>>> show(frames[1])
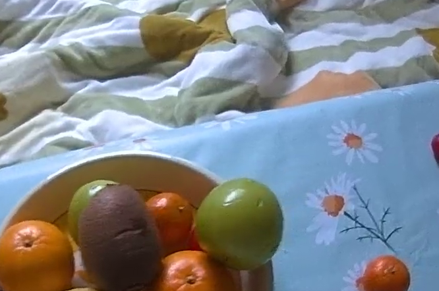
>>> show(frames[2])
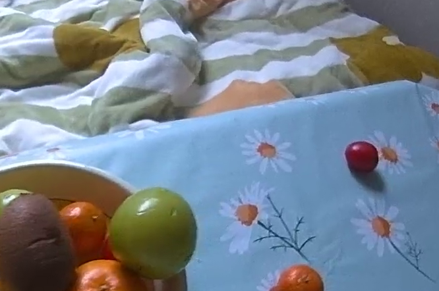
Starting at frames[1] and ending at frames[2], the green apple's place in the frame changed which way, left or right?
left
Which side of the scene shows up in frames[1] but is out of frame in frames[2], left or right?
left
